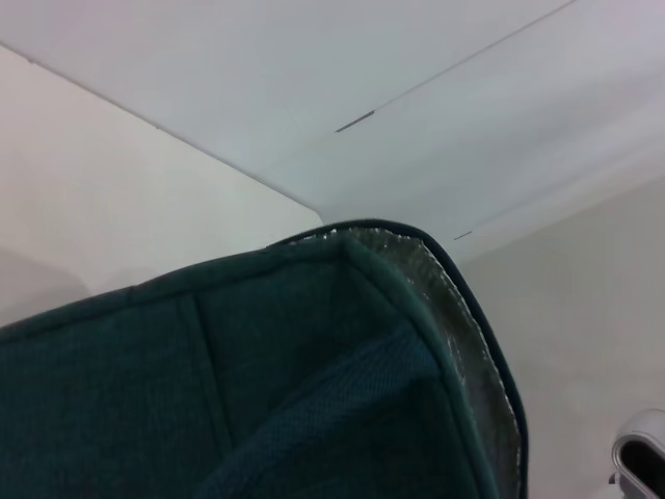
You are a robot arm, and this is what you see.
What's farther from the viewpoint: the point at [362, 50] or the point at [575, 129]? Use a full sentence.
Between the point at [362, 50] and the point at [575, 129], the object deeper in the scene is the point at [575, 129].
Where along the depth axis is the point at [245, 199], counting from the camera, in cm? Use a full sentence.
By my estimate, the point at [245, 199] is 64.4 centimeters from the camera.
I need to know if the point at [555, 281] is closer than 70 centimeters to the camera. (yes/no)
no
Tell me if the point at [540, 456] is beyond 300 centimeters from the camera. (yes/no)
no
